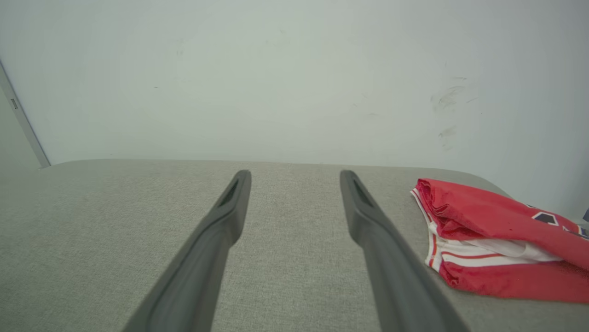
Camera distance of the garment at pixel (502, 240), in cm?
Depth: 23.8 cm.

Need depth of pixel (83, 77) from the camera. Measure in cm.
Roughly 71.2 cm.

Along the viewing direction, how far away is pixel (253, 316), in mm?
205 mm or so.

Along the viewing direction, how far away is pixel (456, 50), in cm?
I'd estimate 54.0 cm.

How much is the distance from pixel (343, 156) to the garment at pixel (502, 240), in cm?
Estimated: 47.1 cm.

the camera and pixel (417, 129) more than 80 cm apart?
No.

